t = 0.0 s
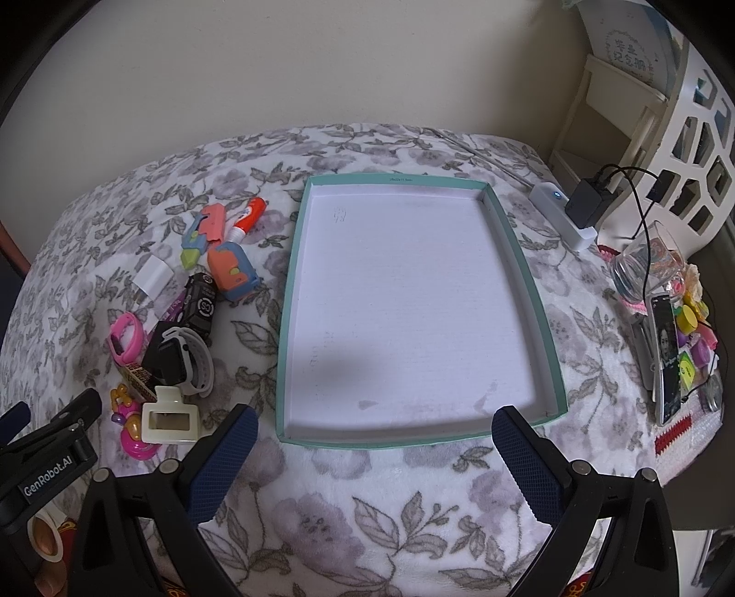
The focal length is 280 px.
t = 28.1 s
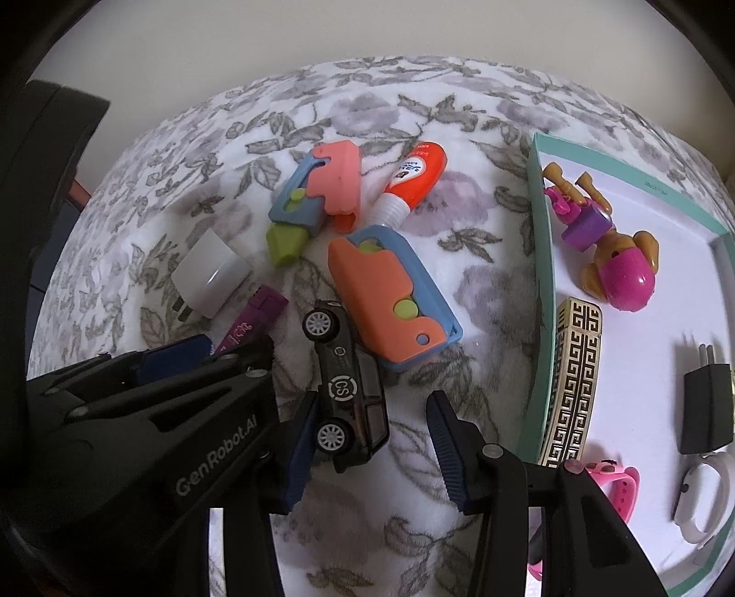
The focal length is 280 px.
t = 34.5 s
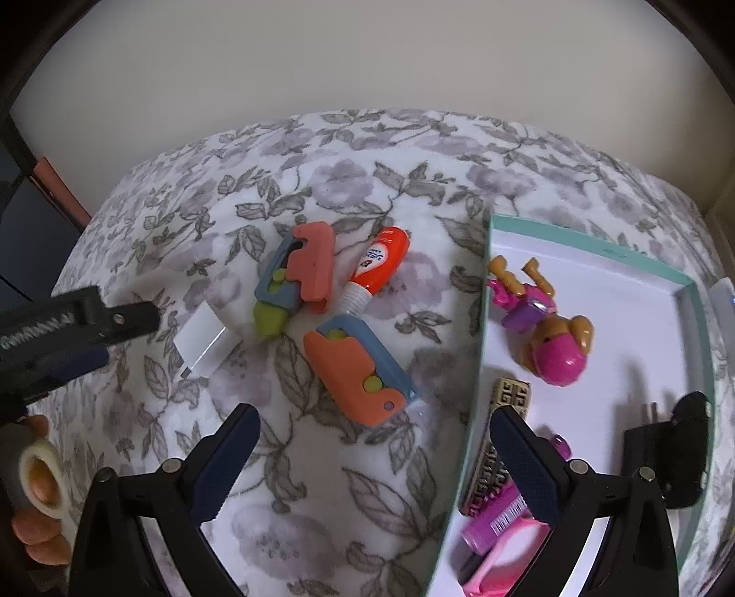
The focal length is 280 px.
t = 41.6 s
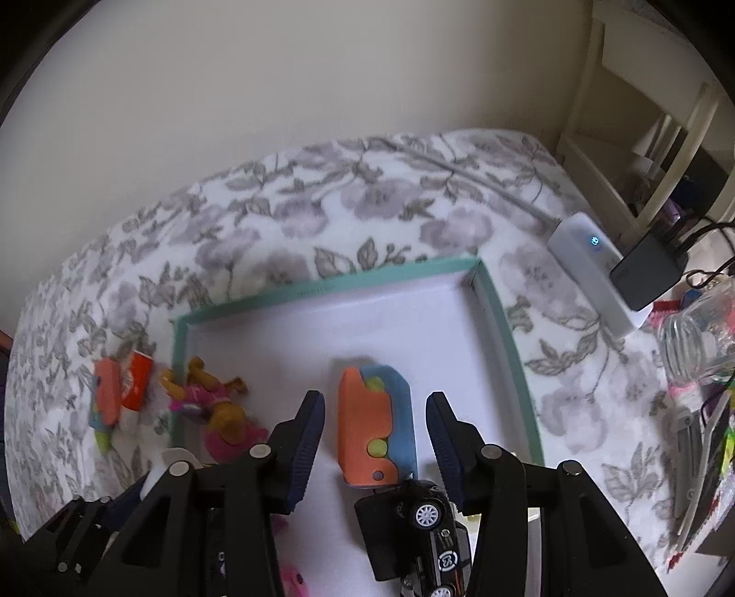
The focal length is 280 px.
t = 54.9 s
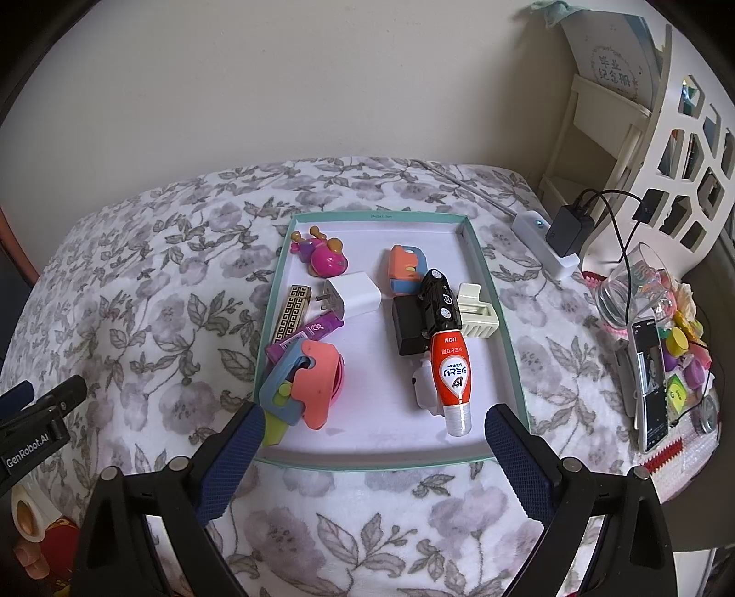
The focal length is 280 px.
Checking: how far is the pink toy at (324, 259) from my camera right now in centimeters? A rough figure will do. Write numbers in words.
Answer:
Twenty-nine centimetres
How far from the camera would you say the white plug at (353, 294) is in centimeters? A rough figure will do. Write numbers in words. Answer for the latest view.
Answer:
Twenty-six centimetres
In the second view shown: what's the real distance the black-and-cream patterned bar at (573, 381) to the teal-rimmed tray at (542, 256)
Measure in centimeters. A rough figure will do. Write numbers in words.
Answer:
Six centimetres
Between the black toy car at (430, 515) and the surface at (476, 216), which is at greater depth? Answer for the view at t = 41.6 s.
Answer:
The surface at (476, 216)
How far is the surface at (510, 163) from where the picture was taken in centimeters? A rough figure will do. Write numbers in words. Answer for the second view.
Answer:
Sixteen centimetres
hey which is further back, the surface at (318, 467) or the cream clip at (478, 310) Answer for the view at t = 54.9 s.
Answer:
The cream clip at (478, 310)
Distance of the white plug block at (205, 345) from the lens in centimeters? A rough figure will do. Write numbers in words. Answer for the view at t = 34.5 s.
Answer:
Seventeen centimetres
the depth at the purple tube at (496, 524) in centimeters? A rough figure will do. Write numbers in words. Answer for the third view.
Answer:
Ten centimetres
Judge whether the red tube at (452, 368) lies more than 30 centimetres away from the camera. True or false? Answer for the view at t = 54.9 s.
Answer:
False
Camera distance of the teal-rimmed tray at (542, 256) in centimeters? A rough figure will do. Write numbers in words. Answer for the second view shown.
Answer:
Twelve centimetres
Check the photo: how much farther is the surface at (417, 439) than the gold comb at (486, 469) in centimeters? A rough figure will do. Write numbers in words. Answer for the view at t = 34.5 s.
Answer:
Three centimetres
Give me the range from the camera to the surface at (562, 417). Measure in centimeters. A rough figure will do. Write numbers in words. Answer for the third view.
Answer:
Fourteen centimetres
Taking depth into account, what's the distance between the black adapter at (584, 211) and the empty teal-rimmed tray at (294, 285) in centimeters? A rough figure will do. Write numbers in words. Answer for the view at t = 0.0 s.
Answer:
Thirty-seven centimetres
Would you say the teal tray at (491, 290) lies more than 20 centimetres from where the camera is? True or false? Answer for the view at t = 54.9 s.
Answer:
True
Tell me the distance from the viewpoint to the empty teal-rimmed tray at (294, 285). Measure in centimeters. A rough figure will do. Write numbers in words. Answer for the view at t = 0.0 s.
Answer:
Twenty-five centimetres
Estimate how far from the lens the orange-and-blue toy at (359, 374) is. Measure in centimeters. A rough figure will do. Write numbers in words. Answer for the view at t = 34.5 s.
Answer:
Sixteen centimetres
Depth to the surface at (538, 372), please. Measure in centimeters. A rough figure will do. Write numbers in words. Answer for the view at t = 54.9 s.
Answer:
Twenty-six centimetres
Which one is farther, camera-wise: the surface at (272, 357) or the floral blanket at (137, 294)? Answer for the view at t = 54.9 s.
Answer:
The floral blanket at (137, 294)
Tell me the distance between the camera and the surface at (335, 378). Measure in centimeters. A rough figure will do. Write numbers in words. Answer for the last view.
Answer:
Twenty-four centimetres
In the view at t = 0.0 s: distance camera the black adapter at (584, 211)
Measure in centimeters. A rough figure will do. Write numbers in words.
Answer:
Twenty-seven centimetres
